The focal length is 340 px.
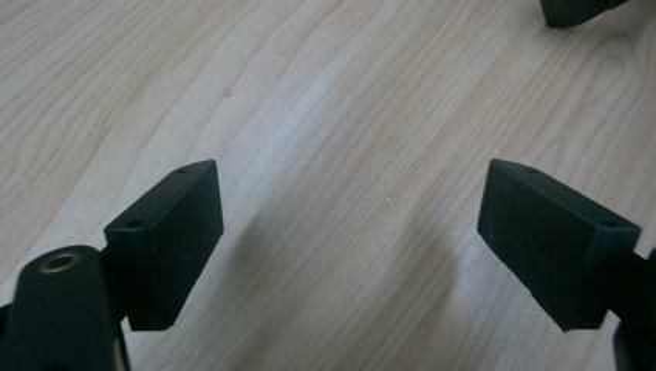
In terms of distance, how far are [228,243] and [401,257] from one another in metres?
0.057

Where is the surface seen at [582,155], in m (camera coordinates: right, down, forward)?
(0.096, -0.012, 0.126)

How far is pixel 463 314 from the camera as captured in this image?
0.344 feet

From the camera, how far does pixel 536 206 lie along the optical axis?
3.05 inches

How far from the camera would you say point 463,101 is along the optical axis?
0.438ft

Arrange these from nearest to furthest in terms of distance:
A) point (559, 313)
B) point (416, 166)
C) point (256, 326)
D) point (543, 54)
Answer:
point (559, 313) → point (256, 326) → point (416, 166) → point (543, 54)

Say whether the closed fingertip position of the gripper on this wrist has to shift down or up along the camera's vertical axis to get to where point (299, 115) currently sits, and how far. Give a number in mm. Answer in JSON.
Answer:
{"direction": "up", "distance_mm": 29}

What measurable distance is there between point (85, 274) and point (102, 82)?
102 mm

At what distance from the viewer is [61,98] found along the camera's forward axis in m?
0.130

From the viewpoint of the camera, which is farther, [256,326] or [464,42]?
[464,42]

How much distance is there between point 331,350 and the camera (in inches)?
3.95

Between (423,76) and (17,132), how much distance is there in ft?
0.514

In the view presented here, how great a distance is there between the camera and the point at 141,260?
2.64 inches

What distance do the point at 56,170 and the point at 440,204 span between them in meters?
0.137

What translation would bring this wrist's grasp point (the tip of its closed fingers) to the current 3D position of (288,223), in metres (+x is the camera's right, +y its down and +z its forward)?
(-0.023, 0.011, 0.002)

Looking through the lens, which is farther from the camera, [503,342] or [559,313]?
[503,342]

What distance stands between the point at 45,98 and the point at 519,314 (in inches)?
7.38

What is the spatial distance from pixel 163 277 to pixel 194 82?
90mm

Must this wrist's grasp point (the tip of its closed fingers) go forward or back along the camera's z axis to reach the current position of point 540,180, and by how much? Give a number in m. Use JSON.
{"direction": "back", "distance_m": 0.030}

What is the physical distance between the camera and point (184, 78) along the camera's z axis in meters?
0.134

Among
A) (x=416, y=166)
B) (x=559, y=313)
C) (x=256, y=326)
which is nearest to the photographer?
(x=559, y=313)

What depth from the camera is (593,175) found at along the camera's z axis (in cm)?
12.3

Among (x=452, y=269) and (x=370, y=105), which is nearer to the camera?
(x=452, y=269)

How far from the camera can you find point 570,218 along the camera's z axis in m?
0.069

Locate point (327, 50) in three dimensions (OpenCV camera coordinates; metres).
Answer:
(0.000, -0.057, 0.140)

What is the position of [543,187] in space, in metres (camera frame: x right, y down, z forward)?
(0.050, 0.000, 0.078)

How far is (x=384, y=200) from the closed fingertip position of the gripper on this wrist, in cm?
1.2
